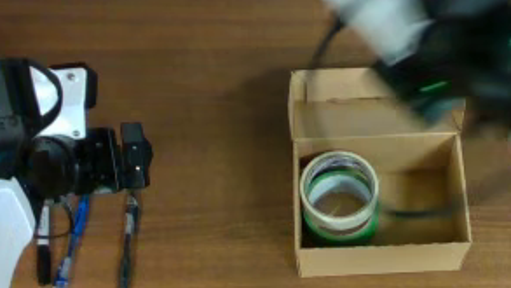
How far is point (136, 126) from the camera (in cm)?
79.7
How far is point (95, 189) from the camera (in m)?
0.79
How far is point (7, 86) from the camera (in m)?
0.67
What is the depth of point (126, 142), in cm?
80.1
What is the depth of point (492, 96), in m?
0.47
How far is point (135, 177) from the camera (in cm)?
79.8
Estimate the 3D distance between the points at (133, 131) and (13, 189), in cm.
22.6
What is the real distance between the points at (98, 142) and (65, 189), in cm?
6.1
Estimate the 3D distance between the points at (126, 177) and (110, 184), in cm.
2.2
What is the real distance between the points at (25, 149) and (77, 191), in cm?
15.5
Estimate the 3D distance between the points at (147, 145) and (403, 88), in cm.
34.0
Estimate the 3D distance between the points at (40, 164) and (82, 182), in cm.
13.2
